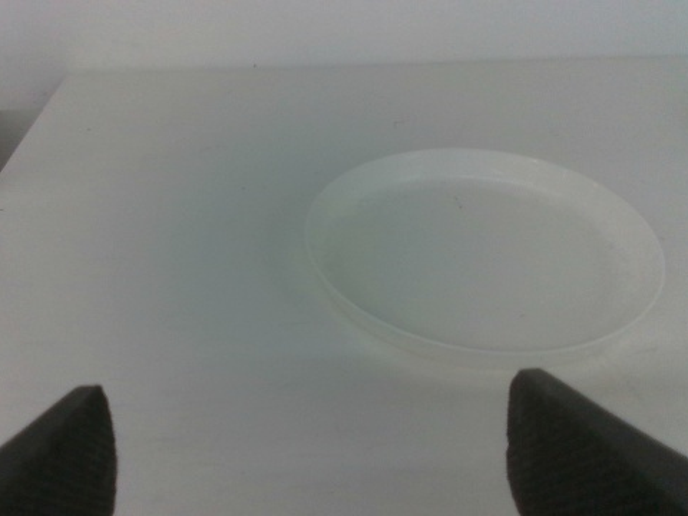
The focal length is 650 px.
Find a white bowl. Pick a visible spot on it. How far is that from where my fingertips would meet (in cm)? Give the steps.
Where the fingertips would meet: at (316, 427), depth ~ 11.9 cm
White bowl: at (485, 265), depth ~ 36.2 cm
Ahead = object depth - fingertip depth = 36.2 - 11.9 = 24.3 cm
Right of the fingertips ~ 10.2 cm
Down from the fingertips ~ -2.7 cm
Distance = sqrt(ahead**2 + right**2 + down**2) = sqrt(24.3**2 + 10.2**2 + (-2.7)**2) = 26.5 cm
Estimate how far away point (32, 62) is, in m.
0.612
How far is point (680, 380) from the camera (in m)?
0.292
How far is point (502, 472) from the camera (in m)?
0.258
